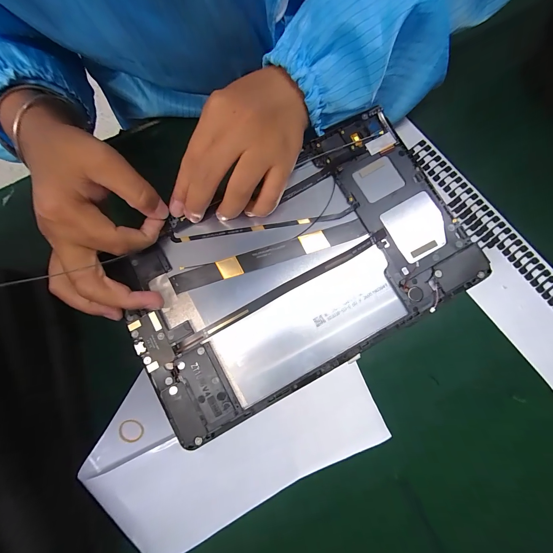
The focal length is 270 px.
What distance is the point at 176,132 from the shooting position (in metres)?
0.28

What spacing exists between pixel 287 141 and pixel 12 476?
0.841ft

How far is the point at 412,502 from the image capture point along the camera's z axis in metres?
0.23

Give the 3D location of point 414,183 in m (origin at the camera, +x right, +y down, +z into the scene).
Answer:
(0.103, -0.069, 0.206)

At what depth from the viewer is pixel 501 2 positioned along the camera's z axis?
18.6cm

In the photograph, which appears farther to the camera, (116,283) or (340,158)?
(340,158)

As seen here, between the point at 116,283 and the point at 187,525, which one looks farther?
the point at 187,525

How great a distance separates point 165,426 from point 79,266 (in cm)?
15.2

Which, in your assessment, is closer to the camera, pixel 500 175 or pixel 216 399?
pixel 216 399

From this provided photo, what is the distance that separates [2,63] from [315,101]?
0.21 metres

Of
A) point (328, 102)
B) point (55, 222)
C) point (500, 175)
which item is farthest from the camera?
point (500, 175)

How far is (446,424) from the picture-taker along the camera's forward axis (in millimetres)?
229

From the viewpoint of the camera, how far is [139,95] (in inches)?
9.88

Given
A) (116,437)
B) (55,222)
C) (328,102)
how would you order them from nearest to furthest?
1. (55,222)
2. (328,102)
3. (116,437)

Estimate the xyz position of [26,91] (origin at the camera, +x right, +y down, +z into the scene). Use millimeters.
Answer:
(-172, -128, 189)

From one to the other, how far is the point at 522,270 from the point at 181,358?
0.30 m

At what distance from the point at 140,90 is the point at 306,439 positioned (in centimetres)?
33.8

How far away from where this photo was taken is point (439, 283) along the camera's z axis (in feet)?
0.63

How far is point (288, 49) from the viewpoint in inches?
7.14

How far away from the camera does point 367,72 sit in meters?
0.18

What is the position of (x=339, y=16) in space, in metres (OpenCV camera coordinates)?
(0.038, -0.156, 0.165)

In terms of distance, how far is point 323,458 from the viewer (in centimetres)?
22.4
